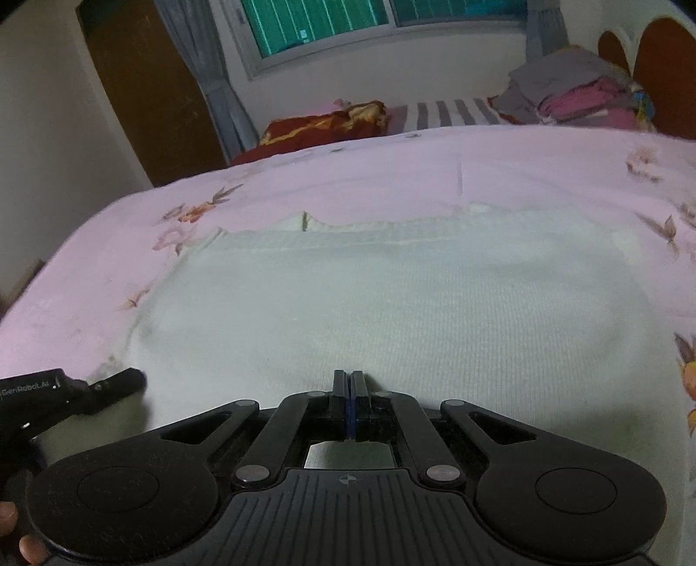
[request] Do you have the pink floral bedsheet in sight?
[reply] Yes.
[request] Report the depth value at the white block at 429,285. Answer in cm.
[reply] I don't see a white block.
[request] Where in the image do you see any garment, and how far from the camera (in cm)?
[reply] 392,314, 17.1 cm
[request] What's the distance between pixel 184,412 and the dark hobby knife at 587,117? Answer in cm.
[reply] I can't spot any dark hobby knife.
